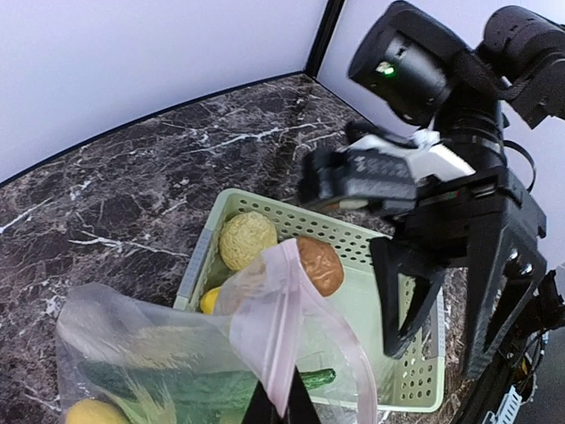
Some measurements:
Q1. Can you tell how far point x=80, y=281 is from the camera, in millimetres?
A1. I'd say 318 millimetres.

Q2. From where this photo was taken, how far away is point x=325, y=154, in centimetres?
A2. Looks like 12.5 centimetres.

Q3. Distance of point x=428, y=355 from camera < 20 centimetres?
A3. No

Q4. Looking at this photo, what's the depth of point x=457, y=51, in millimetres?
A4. Estimated at 151 millimetres.

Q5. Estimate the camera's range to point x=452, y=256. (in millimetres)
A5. 182 millimetres.

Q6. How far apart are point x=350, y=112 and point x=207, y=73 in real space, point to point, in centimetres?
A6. 33.5 centimetres or so.

